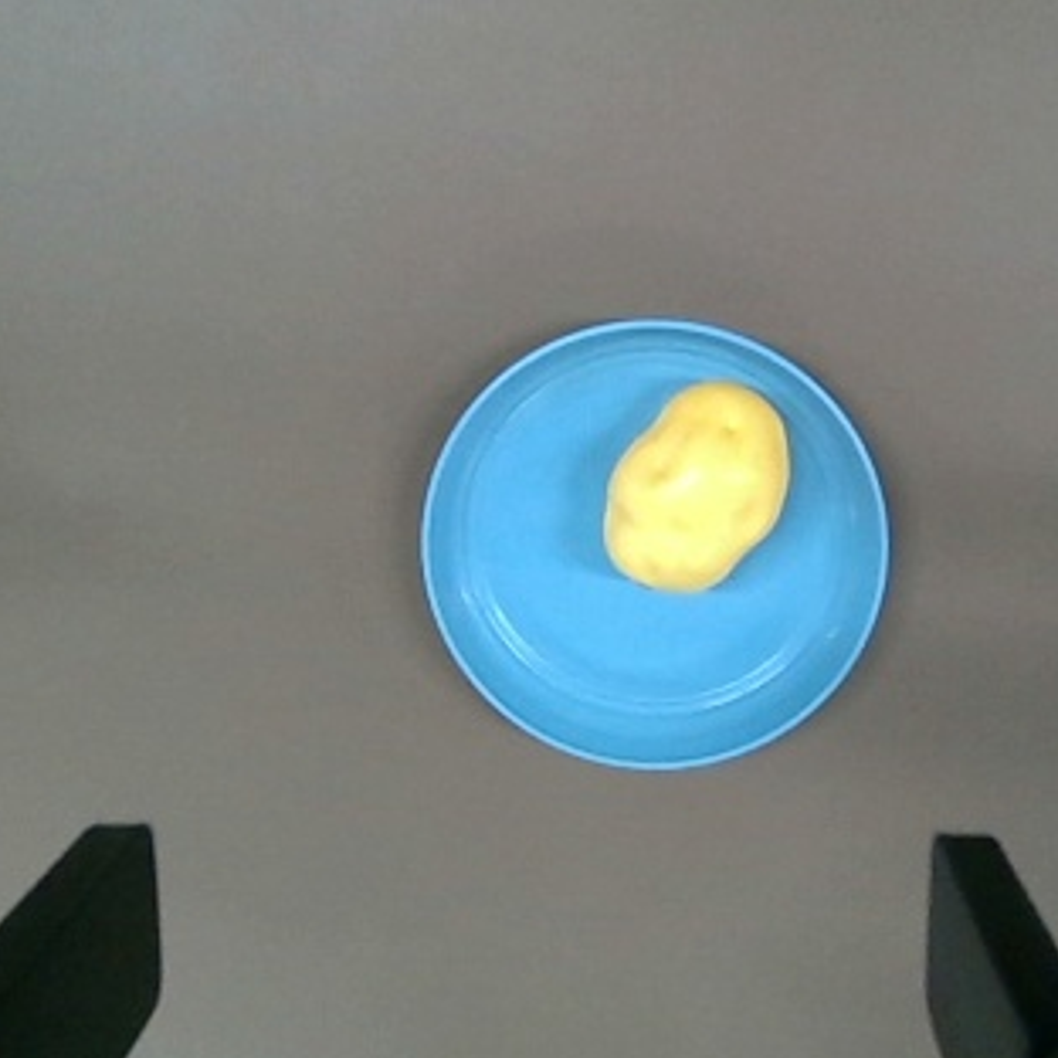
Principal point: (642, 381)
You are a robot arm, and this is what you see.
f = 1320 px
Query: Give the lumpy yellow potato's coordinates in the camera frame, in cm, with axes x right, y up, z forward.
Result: [2.2, -4.2, 52.5]
